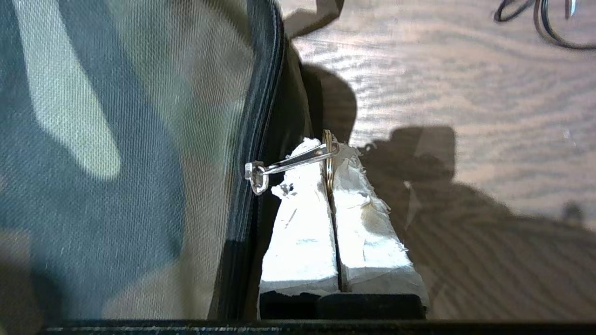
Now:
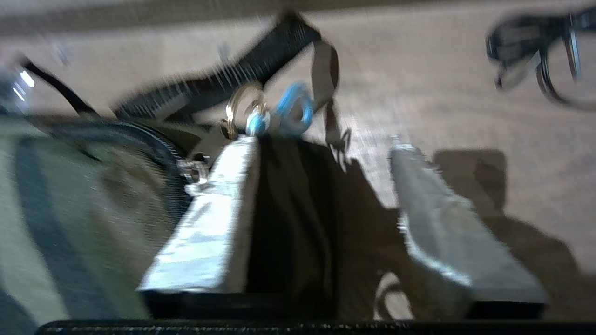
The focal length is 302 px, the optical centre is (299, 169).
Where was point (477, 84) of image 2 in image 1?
[476, 13]
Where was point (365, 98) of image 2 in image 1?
[365, 18]
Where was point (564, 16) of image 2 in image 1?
out of view
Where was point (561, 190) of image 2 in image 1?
[535, 122]
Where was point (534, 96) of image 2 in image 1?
[527, 30]
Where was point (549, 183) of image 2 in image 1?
[526, 115]
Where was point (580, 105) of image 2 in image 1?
[566, 43]
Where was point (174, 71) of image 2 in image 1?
out of view
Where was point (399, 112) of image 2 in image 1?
[397, 36]
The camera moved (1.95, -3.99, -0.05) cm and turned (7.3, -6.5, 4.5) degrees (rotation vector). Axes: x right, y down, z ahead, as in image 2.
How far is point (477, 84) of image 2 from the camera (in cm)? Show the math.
Match in image 1: (476, 13)
Lens distortion: small
Corrected for the turn = (476, 13) rotated by (-7.3, 6.5, -4.5) degrees = (501, 35)
Disparity in y = 35 - 84 = -49 px
Pixels from centre = 35 - 169 = -134 px
Depth = (focal length × move down - pixels from centre × move ahead) / disparity = (302 × (-3.99) - (-134) × (-0.05)) / (-49) = (-1204.98 - 6.7) / (-49) = -1211.68 / (-49) = 24.7 cm
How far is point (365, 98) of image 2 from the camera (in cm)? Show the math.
Match in image 1: (365, 18)
Lens distortion: small
Corrected for the turn = (365, 18) rotated by (-7.3, 6.5, -4.5) degrees = (387, 54)
Disparity in y = 54 - 98 = -44 px
Pixels from centre = 54 - 169 = -115 px
Depth = (focal length × move down - pixels from centre × move ahead) / disparity = (302 × (-3.99) - (-115) × (-0.05)) / (-44) = (-1204.98 - 5.75) / (-44) = -1210.73 / (-44) = 27.5 cm
